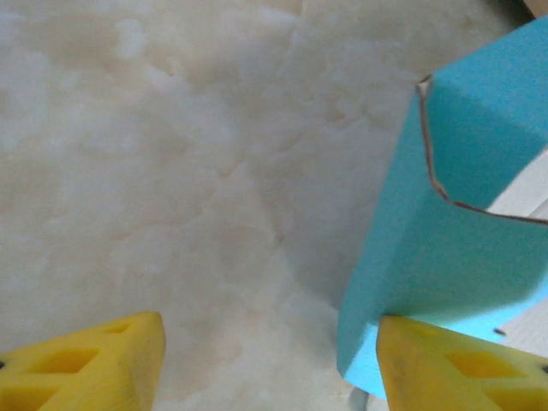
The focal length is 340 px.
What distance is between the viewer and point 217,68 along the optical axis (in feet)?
0.63

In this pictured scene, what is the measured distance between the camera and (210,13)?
20.0 cm

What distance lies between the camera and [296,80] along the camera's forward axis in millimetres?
202

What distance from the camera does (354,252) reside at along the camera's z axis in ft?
0.59

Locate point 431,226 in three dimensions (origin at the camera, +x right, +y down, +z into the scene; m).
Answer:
(0.032, 0.004, 0.067)

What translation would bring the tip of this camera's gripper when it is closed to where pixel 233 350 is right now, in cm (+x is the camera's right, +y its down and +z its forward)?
(-1.7, 3.1, 5.9)

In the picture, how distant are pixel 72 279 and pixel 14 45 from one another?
0.12 m

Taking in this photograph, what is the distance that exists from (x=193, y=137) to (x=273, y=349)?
11.3cm

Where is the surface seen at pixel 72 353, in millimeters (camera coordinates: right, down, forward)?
(-42, 31, 71)

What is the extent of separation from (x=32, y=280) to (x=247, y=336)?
9.5 centimetres

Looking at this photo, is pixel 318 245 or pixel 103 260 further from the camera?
pixel 318 245

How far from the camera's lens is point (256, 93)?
0.632 feet

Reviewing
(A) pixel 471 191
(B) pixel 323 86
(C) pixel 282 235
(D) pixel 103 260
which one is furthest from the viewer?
(B) pixel 323 86

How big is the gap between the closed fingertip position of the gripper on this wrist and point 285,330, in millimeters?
72

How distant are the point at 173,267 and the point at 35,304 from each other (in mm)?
57

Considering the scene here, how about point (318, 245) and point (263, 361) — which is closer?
point (263, 361)

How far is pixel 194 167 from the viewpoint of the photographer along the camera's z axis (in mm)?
172

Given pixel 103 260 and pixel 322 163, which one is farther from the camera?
pixel 322 163

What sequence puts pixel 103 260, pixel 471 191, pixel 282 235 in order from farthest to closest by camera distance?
pixel 282 235, pixel 103 260, pixel 471 191

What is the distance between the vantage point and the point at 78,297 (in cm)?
14.3

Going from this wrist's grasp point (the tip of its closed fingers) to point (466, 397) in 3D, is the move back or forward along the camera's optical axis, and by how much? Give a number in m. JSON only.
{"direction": "back", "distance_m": 0.038}

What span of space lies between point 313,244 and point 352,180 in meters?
0.05

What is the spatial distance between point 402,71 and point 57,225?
0.733 ft

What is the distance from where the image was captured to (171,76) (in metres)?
0.18

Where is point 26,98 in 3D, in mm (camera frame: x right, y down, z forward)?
(-116, -53, 160)

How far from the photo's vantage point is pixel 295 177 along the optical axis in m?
0.18

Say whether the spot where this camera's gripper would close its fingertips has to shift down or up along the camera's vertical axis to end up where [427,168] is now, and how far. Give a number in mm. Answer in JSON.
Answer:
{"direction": "up", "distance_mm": 42}
